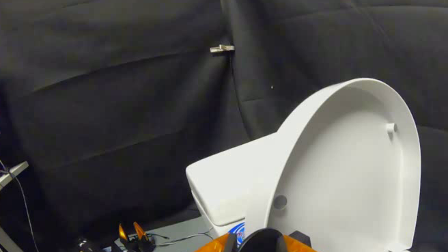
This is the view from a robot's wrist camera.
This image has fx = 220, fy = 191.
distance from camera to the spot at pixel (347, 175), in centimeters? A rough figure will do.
about 20 cm
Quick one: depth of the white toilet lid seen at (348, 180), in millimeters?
about 203 mm
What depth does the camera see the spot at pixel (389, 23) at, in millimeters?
about 445 mm
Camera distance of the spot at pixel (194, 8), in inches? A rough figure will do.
about 37 in
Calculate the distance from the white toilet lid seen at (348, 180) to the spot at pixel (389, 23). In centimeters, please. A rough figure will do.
about 58 cm
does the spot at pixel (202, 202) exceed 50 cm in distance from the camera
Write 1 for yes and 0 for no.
0
